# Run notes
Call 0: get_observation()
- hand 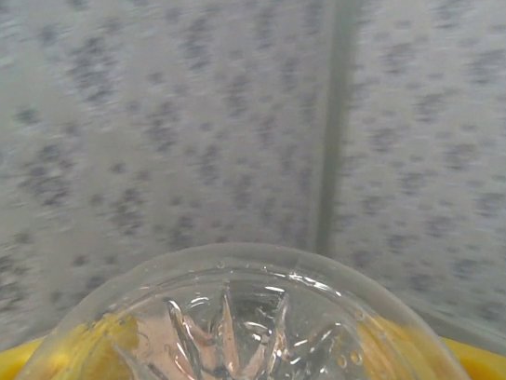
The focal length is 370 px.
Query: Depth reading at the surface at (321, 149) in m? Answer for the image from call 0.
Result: About 0.645 m.
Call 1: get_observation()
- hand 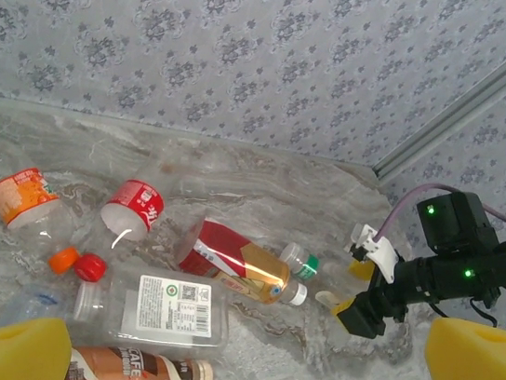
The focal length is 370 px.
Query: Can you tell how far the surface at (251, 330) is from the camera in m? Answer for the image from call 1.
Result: About 0.484 m.
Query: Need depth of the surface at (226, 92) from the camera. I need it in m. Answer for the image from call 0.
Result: About 0.408 m.
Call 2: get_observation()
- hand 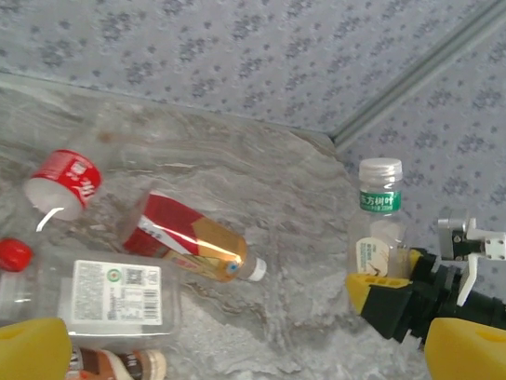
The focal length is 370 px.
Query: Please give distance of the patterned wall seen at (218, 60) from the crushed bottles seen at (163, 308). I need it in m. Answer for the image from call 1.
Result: About 0.360 m.
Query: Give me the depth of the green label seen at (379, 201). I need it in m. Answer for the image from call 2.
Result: About 0.361 m.
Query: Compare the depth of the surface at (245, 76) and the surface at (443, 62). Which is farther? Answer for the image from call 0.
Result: The surface at (443, 62).
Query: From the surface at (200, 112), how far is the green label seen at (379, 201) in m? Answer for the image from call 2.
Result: About 0.384 m.
